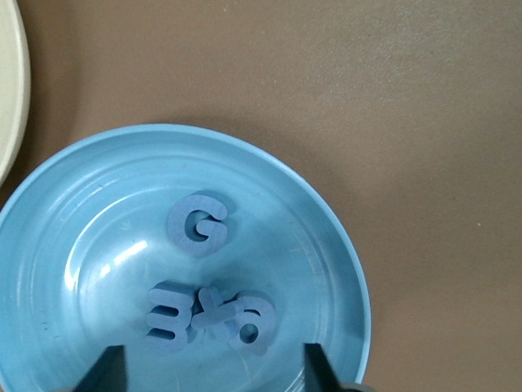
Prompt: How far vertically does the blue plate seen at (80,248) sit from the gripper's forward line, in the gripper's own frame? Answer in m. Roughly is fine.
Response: up: 0.04 m

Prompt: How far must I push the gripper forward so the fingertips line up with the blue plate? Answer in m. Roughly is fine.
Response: 0.04 m

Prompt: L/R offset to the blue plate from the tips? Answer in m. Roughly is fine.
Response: left: 0.07 m

